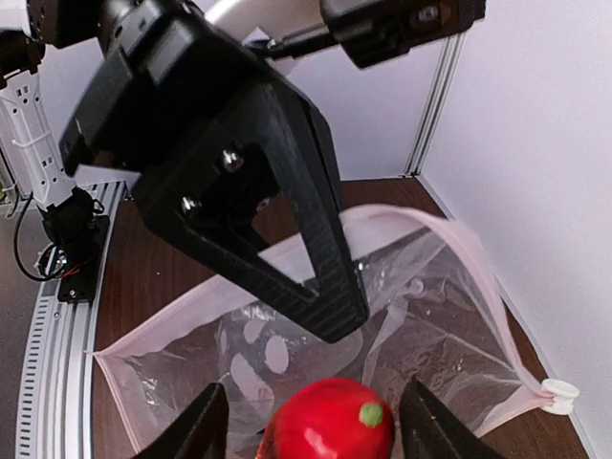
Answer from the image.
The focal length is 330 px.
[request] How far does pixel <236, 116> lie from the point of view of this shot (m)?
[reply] 0.087
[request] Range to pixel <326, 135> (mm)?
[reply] 111
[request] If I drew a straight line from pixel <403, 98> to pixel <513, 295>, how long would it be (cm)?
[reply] 49.0
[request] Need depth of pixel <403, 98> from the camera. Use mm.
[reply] 688
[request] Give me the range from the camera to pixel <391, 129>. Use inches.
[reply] 29.2
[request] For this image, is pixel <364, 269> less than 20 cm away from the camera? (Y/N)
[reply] Y
